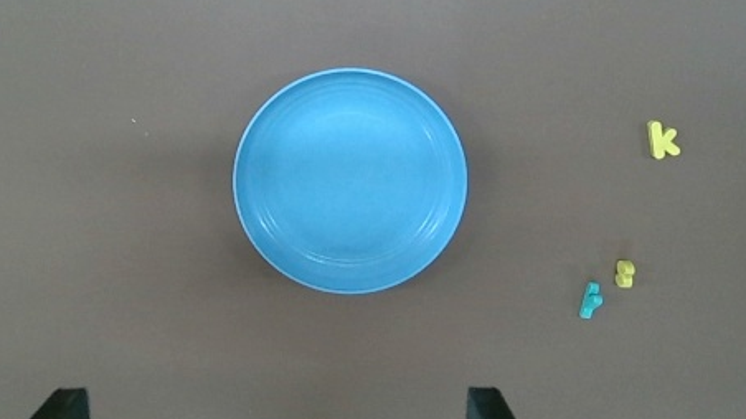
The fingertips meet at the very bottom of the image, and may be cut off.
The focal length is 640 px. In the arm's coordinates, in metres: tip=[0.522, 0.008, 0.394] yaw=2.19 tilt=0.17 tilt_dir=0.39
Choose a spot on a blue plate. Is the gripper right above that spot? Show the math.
Blue plate: pixel (350, 162)
Spot straight below the gripper: (326, 115)
Offset right in the image ≈ 0.021 m
Offset up in the image ≈ -0.042 m
Image right, in the arm's axes = (cos(yaw), sin(yaw)) = (cos(2.19), sin(2.19)) = (-0.580, 0.814)
Image up, in the arm's axes = (-sin(yaw), cos(yaw)) = (-0.814, -0.580)
Move = offset right × image right + offset up × image up = 0.021 × (-0.580, 0.814) + (-0.042) × (-0.814, -0.580) = (0.022, 0.041) m
Goal = tip + move = (0.522, 0.008) + (0.022, 0.041) = (0.544, 0.049) m
Length of the move = √(0.022² + 0.041²) = 0.047 m
Lined up (within 0.02 m)? 0.047 ≥ 0.02, so no
